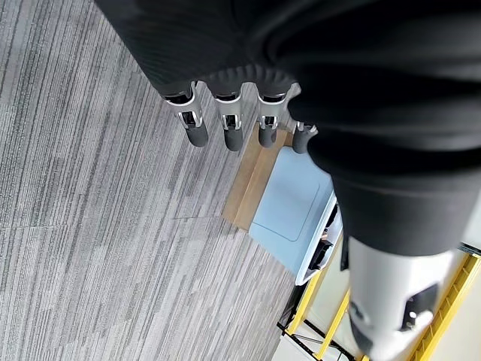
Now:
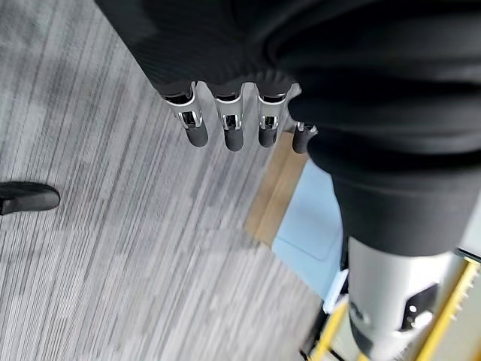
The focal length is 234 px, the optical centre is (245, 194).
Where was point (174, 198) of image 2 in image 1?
[152, 190]
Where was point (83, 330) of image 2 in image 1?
[68, 319]
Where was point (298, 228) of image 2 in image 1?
[272, 214]
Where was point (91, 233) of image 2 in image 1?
[69, 227]
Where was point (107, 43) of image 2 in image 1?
[76, 38]
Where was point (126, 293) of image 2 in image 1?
[109, 282]
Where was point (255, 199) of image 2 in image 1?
[232, 187]
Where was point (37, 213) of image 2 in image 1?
[14, 211]
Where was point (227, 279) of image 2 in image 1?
[207, 263]
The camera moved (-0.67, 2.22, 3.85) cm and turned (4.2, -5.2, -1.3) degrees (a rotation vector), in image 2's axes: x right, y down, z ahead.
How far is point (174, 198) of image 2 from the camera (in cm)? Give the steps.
Match in image 1: (152, 190)
Lens distortion: small
Without the rotation = (152, 190) rotated by (-4.2, 5.2, 1.3) degrees = (176, 205)
Shift in y = 205 - 198 = 7 px, too small to triangulate
Estimated depth ~ 67.0 cm
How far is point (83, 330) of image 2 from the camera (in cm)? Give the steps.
Match in image 1: (68, 319)
Lens distortion: small
Without the rotation = (68, 319) rotated by (-4.2, 5.2, 1.3) degrees = (90, 329)
Shift in x = 90 - 83 = 7 px, too small to triangulate
Estimated depth ~ 64.5 cm
